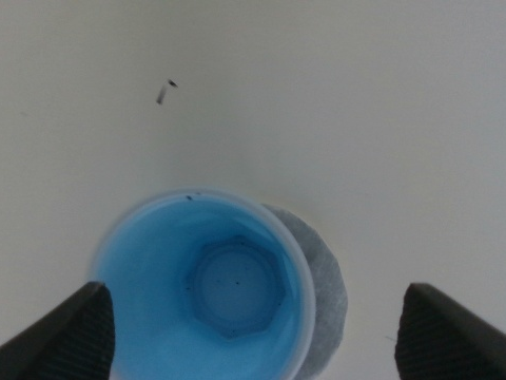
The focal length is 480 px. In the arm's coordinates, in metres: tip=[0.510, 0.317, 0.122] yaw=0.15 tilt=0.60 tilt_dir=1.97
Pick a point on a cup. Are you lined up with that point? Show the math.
Cup: at (200, 267)
Going straight down, the gripper lands at: (277, 313)
Error right in the image ~ -0.034 m
Error up in the image ~ 0.020 m
Image right, in the arm's axes = (cos(yaw), sin(yaw)) = (cos(0.15), sin(0.15)) = (0.989, 0.149)
Image up, in the arm's axes = (-sin(yaw), cos(yaw)) = (-0.149, 0.989)
Move = error right * image right + error up * image up = -0.034 * (0.989, 0.149) + 0.020 * (-0.149, 0.989) = (-0.037, 0.015) m
Goal = tip + move = (0.510, 0.317) + (-0.037, 0.015) = (0.473, 0.332) m
Length of the move = sqrt((-0.037)**2 + 0.015**2) = 0.040 m
Lined up (within 0.02 m)? 0.040 >= 0.02, so no
